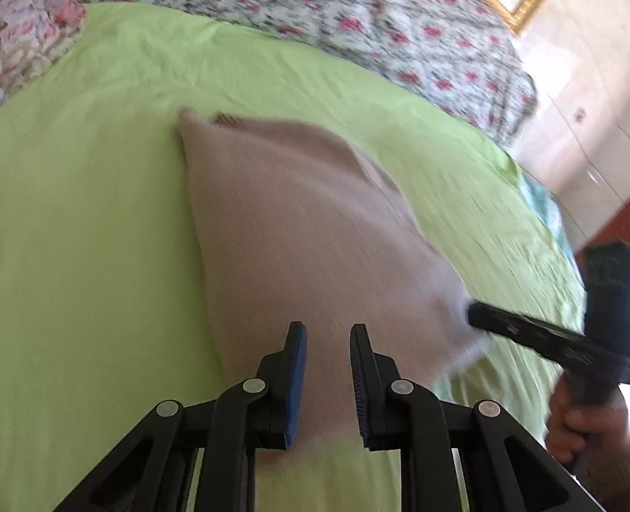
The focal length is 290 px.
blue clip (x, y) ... Blue clip not visible
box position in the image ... No box in this image
